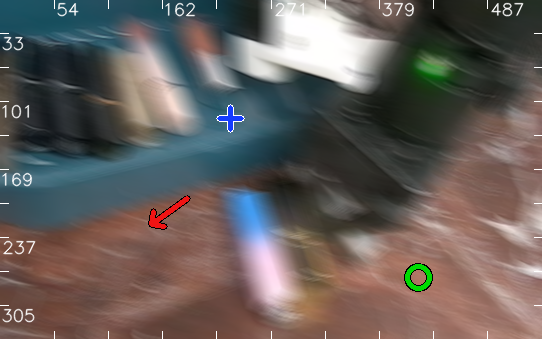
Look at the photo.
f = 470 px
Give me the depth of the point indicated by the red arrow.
~0.293 meters
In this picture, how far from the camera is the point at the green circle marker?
~0.316 meters
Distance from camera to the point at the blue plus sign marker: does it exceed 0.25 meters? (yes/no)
Yes
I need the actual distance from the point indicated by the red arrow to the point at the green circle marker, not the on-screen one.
~0.180 meters
